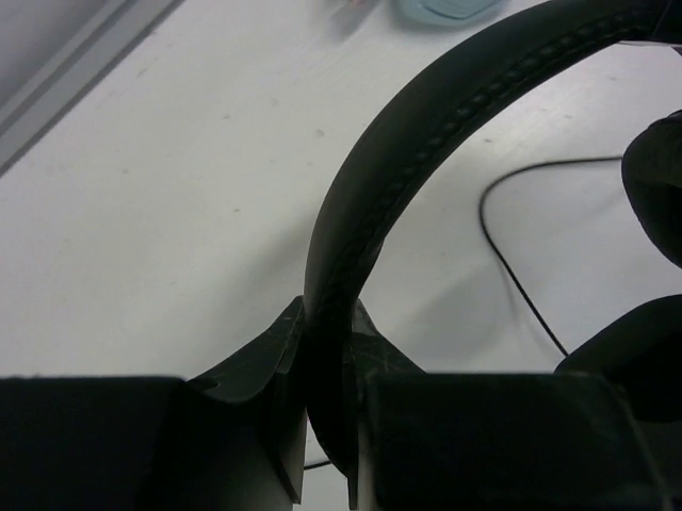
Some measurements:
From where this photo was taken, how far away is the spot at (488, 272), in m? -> The camera is 0.355 m from the spot at (488, 272).
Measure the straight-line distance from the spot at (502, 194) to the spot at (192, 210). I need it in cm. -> Estimated: 26.9 cm.
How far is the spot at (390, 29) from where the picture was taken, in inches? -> The spot at (390, 29) sits about 13.3 in away.
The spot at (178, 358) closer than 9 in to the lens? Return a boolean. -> False
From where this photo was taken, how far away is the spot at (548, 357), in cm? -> 36.0 cm or so.
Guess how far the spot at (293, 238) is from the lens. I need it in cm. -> The depth is 36.7 cm.
